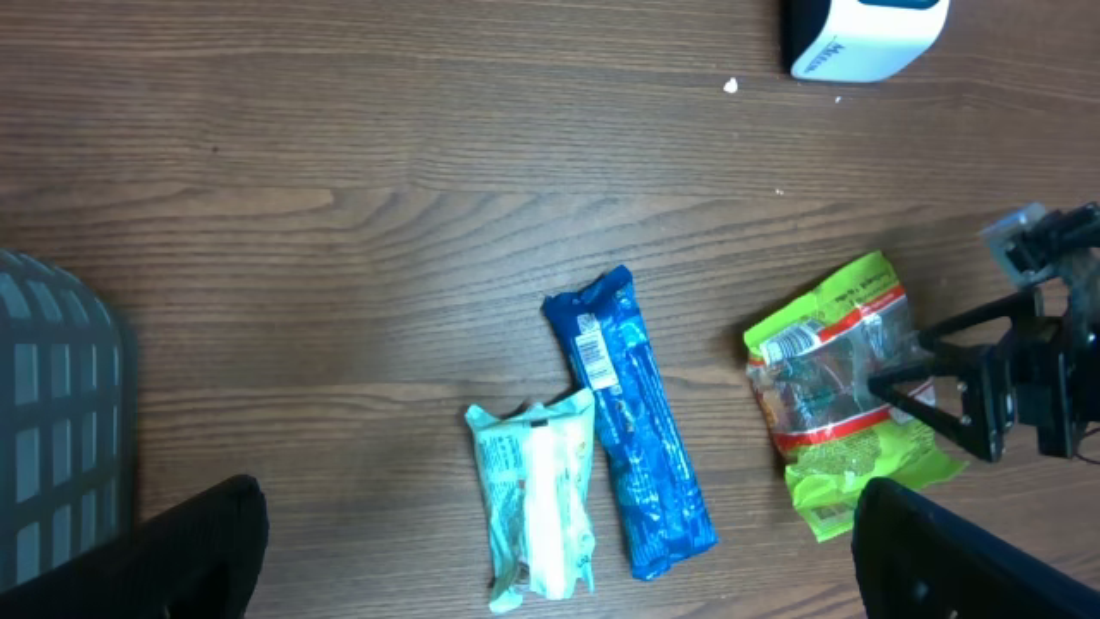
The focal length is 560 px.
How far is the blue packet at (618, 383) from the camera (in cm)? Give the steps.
Actual size ≈ 18.6 cm
Endpoints: (586, 289), (678, 560)
Apparent size = √((678 - 586)² + (560 - 289)²) = 286 px
Distance from the camera = focal length × actual size / apparent size = 560 × 18.6 / 286 = 36.4 cm
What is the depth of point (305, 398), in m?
0.344
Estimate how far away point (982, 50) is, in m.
0.453
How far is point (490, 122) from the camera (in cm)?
37.3
